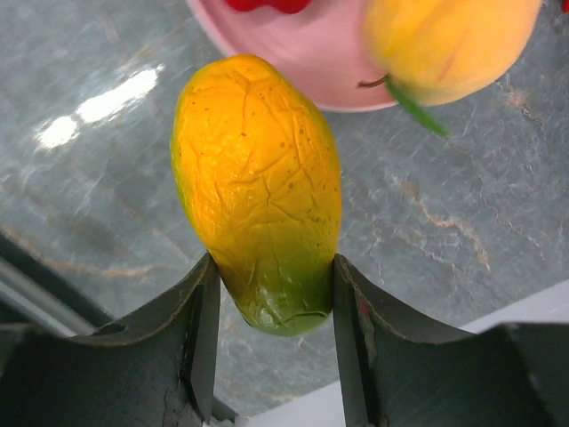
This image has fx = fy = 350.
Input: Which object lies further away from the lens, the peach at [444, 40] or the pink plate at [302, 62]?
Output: The pink plate.
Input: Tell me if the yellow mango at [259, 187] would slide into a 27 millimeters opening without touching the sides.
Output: No.
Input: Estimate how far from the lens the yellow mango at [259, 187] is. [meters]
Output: 0.113 meters.
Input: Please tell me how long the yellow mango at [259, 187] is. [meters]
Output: 0.107 meters.
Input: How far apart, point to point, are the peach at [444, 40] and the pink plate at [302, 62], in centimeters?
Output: 8.0 centimeters.
